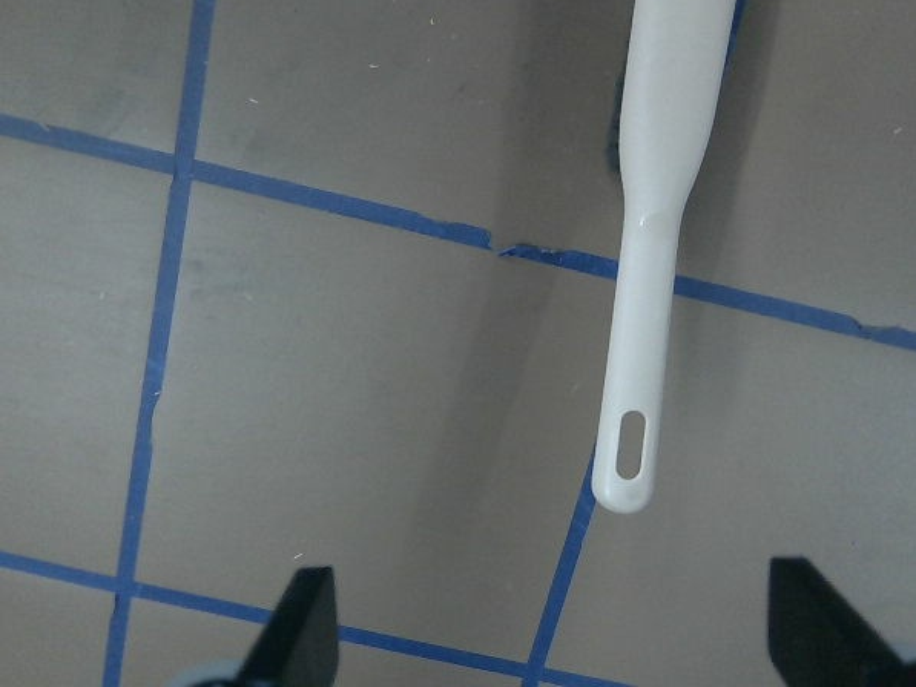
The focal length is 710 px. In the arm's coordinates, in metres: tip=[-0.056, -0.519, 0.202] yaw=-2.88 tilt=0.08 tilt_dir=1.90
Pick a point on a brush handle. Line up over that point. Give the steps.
Brush handle: at (652, 258)
Where the gripper would land: (518, 361)
Offset right in the picture ≈ 0.052 m
Offset up in the picture ≈ 0.059 m
Picture right, in the arm's axes = (cos(yaw), sin(yaw)) = (cos(-2.88), sin(-2.88)) = (-0.966, -0.259)
Picture up, in the arm's axes = (-sin(yaw), cos(yaw)) = (0.259, -0.966)
Move = offset right × picture right + offset up × picture up = 0.052 × (-0.966, -0.259) + 0.059 × (0.259, -0.966) = (-0.035, -0.070) m
Goal = tip + move = (-0.056, -0.519) + (-0.035, -0.070) = (-0.091, -0.589) m
Distance to move = √((-0.035)² + (-0.070)²) = 0.078 m
Already lined up (within 0.02 m)? 0.078 ≥ 0.02, so no
